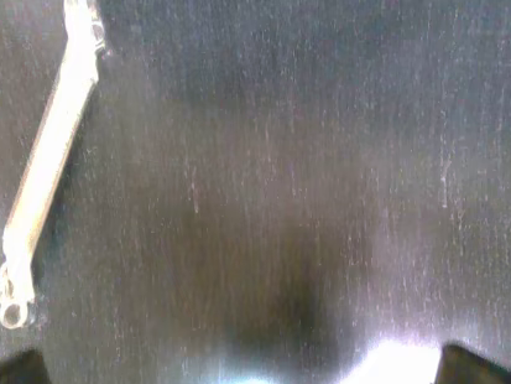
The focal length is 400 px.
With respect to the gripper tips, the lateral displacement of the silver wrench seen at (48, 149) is 123 mm to the left.
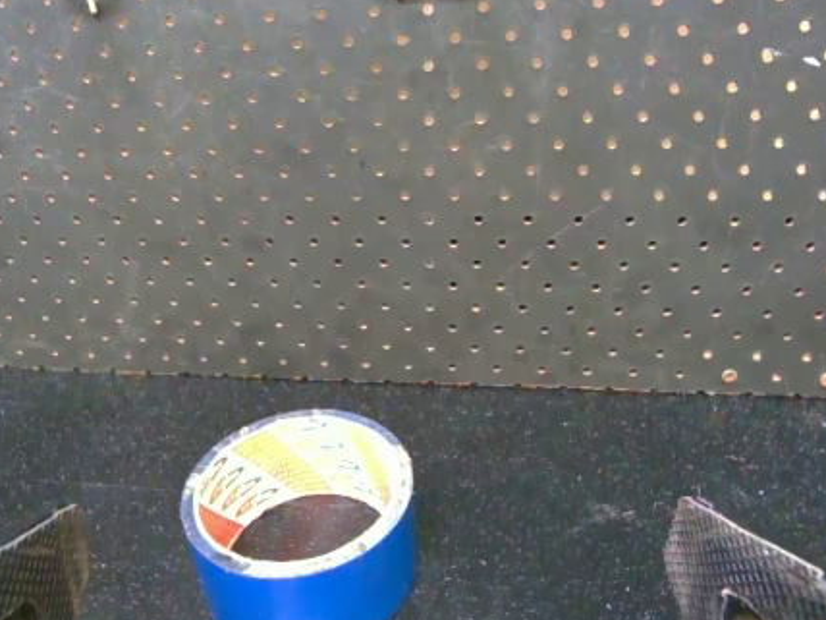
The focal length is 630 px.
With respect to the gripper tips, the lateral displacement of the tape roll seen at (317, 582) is 24 mm to the left.
